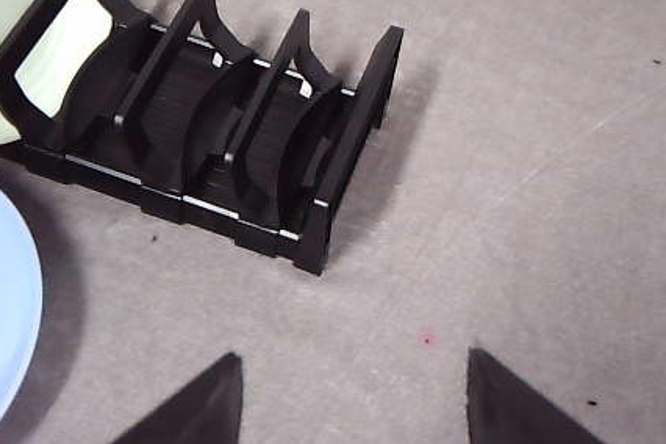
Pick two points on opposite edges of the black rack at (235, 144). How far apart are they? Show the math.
Real span: about 18.1 cm
Edge pixels: (15, 27), (360, 152)
Span in the image = sqrt((360 - 15)^2 + (152 - 27)^2) = 367 px
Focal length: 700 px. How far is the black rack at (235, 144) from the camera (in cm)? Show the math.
Distance from the camera = focal length * real span / span in the image = 700 * 18.1 / 367 = 34.5 cm
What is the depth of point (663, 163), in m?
0.44
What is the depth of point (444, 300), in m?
0.39
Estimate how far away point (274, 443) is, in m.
0.34
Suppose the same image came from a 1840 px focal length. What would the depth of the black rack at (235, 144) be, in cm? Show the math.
Distance from the camera = focal length * real span / span in the image = 1840 * 18.1 / 367 = 90.7 cm
